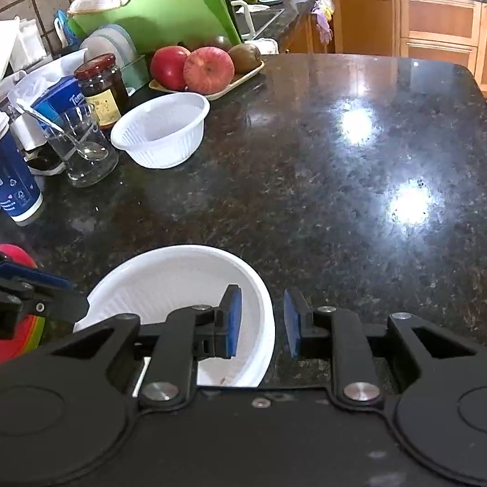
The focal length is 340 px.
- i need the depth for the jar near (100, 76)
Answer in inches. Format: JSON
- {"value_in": 16.8}
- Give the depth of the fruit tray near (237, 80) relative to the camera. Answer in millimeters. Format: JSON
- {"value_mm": 554}
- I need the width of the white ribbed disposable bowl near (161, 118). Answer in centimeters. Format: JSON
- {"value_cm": 10.7}
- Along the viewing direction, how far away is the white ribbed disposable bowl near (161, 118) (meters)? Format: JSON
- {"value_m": 0.461}
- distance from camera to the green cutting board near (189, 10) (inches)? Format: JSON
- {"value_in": 24.2}
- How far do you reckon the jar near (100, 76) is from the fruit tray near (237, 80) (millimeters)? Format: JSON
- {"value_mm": 231}
